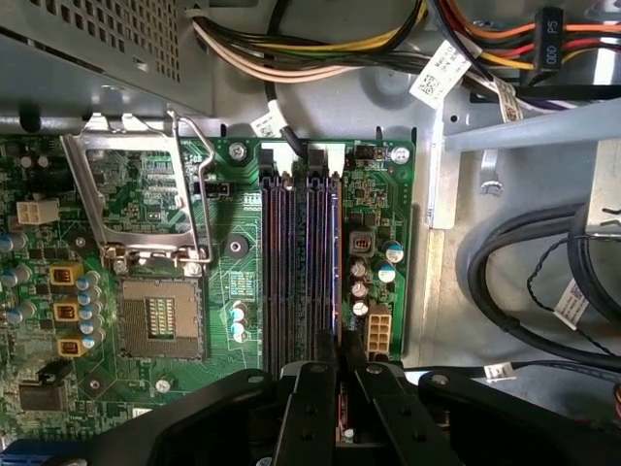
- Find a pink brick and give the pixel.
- I don't see the pink brick anywhere in the frame.
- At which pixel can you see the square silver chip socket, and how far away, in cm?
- x=160, y=321, 18.8 cm
